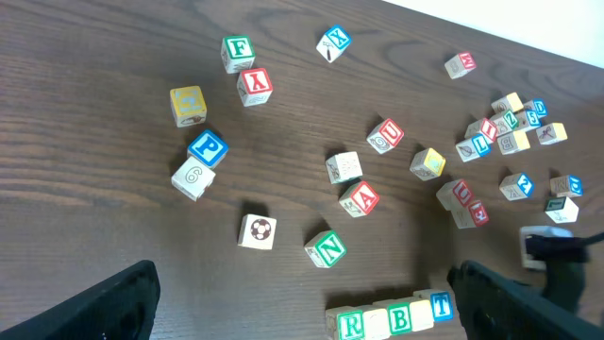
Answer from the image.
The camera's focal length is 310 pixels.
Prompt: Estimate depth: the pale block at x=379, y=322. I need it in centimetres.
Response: Roughly 32.5 cm.

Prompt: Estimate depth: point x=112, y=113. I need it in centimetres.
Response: Roughly 31.2 cm.

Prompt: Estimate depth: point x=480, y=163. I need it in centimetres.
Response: Roughly 48.9 cm.

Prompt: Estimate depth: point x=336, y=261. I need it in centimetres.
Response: Roughly 32.6 cm.

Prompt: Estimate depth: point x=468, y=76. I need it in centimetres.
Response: Roughly 53.5 cm.

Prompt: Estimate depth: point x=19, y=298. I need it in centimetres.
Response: Roughly 24.9 cm.

